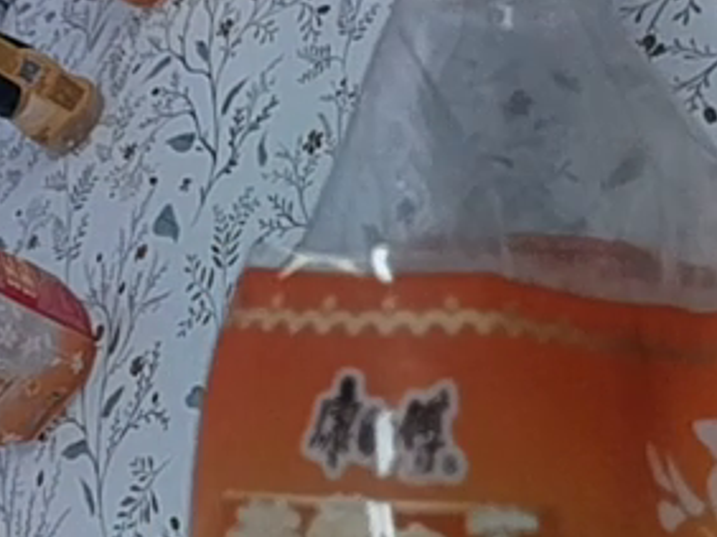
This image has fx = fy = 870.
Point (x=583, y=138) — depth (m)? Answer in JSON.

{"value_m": 0.071}

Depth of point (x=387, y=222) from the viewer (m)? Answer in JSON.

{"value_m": 0.063}

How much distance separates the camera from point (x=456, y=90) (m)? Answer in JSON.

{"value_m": 0.074}

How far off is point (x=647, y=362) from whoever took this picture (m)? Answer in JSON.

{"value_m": 0.060}

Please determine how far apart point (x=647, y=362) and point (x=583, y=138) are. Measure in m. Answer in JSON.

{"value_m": 0.021}

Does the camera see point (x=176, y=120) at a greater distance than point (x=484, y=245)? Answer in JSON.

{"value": true}

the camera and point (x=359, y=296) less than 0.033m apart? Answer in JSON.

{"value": false}

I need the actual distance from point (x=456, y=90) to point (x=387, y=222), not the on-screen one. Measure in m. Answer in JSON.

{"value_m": 0.017}

